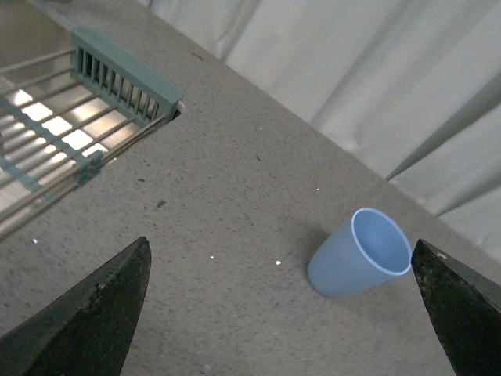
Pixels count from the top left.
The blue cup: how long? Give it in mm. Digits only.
116
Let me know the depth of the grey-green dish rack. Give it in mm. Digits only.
489
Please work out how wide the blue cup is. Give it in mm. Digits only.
68
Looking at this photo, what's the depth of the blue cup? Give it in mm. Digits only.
319
